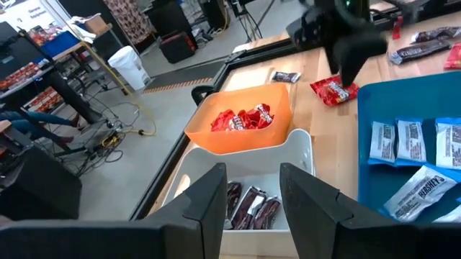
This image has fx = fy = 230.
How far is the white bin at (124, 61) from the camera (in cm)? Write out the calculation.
Physical size ≈ 39.2 cm
Opposite edges: (123, 76), (140, 59)
Size in the image = sqrt((140 - 123)^2 + (76 - 59)^2) = 24 px
Depth = focal length * physical size / size in the image = 230 * 39.2 / 24 = 375.7 cm
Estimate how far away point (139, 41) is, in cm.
544.1
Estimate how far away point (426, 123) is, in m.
0.317
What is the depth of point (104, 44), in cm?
386.2
